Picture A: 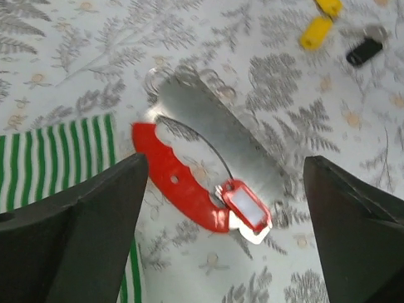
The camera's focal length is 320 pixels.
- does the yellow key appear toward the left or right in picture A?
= right
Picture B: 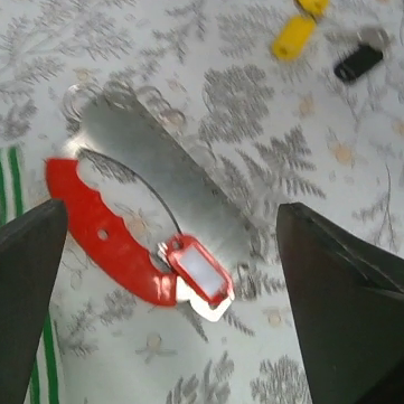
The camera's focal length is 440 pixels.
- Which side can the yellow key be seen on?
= right
